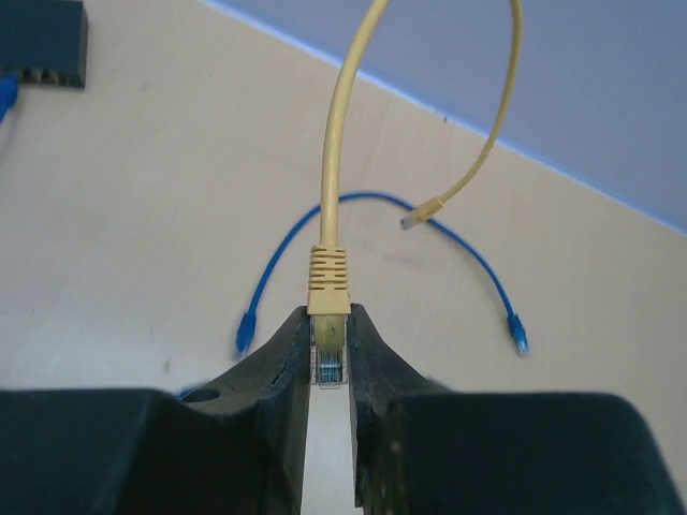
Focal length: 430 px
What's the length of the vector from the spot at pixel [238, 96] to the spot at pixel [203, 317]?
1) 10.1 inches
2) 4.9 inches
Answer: 1
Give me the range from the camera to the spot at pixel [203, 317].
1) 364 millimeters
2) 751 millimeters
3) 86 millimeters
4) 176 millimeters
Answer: 1
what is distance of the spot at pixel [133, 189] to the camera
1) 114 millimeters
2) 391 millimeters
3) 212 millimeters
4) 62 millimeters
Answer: 2
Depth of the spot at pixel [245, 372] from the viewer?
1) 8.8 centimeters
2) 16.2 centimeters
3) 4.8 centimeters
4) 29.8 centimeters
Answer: 1
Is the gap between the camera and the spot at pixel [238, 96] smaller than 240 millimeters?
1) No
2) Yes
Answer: 1
